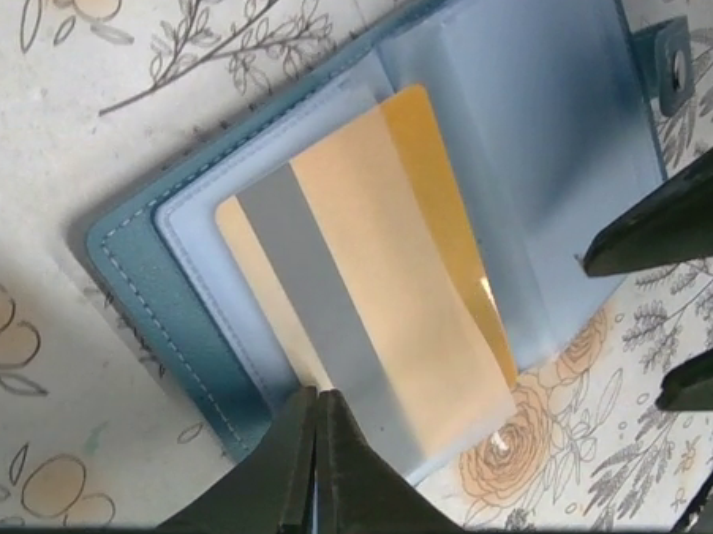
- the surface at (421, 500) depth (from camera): 8.4 centimetres
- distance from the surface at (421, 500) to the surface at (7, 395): 7.9 centimetres
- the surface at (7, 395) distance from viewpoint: 11.8 centimetres
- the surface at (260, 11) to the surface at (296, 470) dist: 9.2 centimetres
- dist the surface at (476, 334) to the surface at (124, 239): 8.8 centimetres
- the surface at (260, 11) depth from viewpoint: 13.8 centimetres
